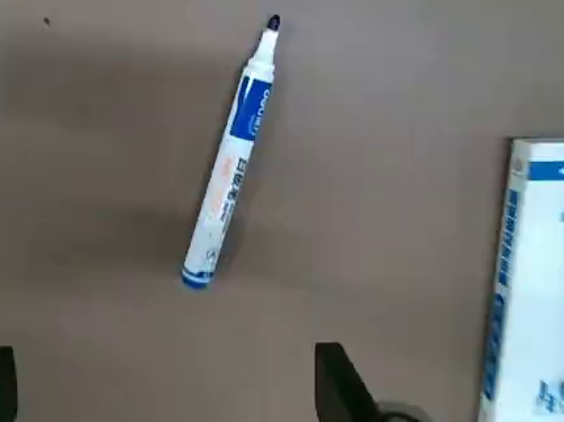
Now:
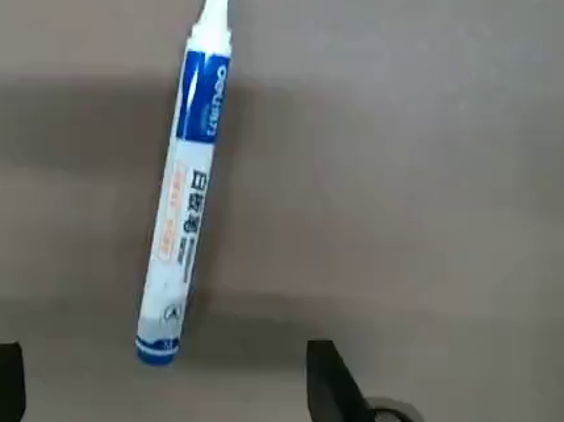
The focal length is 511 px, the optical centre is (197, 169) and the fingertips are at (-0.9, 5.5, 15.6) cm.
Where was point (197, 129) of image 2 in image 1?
[245, 130]
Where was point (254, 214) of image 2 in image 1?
[275, 191]
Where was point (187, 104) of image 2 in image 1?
[239, 113]
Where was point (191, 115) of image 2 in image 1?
[241, 120]
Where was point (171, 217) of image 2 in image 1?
[219, 188]
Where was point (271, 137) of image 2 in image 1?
[293, 140]
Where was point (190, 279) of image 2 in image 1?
[227, 229]
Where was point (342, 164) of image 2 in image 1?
[340, 164]
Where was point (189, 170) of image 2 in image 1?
[236, 157]
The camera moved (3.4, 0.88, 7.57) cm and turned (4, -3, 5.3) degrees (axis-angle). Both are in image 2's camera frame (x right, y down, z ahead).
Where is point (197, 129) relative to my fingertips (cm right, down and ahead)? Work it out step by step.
Same point in image 1: (245, 130)
Lens distortion: small
With the camera's turn undone = (245, 130) rotated by (-4, 3, -5.3) degrees = (270, 160)
Shift in x = 270 - 197 = 73 px
Pixels from centre = 270 - 197 = 73 px
Depth = (focal length × move right - pixels from centre × move ahead) / shift = (511 × 3.4 - 73 × 7.57) / 73 = (1737.4 - 552.61) / 73 = 1184.79 / 73 = 16.2 cm
Right of the camera = (x - centre x) × depth / focal length = (197 - 197) × 16.2 / 511 = 0.0 cm
Down from the camera = (y - centre y) × depth / focal length = (129 - 169) × 16.2 / 511 = -1.3 cm
From the fingertips = (right, down, depth) - fingertips = (0.0, -1.3, 16.2) - (-0.9, 5.5, 15.6) = (0.9, -6.8, 0.6) cm
If I closed now, would that point be between the fingertips? no
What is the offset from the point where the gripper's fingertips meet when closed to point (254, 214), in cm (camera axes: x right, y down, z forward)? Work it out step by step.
Same point in image 1: (275, 191)
Lens distortion: small
With the camera's turn undone = (275, 191) rotated by (-4, 3, -5.3) degrees = (306, 219)
Shift in x = 306 - 254 = 52 px
Pixels from centre = 306 - 197 = 109 px
Depth = (focal length × move right - pixels from centre × move ahead) / shift = (511 × 3.4 - 109 × 7.57) / 52 = (1737.4 - 825.13) / 52 = 912.27 / 52 = 17.5 cm
Right of the camera = (x - centre x) × depth / focal length = (254 - 197) × 17.5 / 511 = 2.0 cm
Down from the camera = (y - centre y) × depth / focal length = (214 - 169) × 17.5 / 511 = 1.5 cm
From the fingertips = (right, down, depth) - fingertips = (2.0, 1.5, 17.5) - (-0.9, 5.5, 15.6) = (2.9, -4.0, 1.9) cm
If I closed now, would that point be between the fingertips? no
